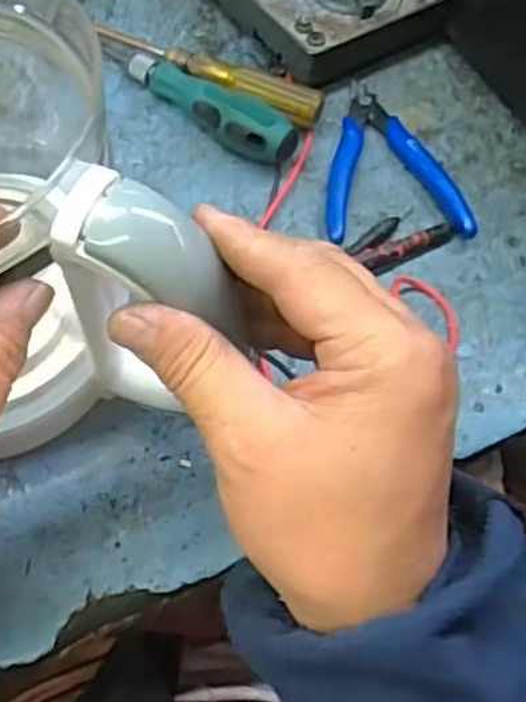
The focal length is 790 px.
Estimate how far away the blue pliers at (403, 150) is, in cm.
46.3
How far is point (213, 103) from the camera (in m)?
0.46
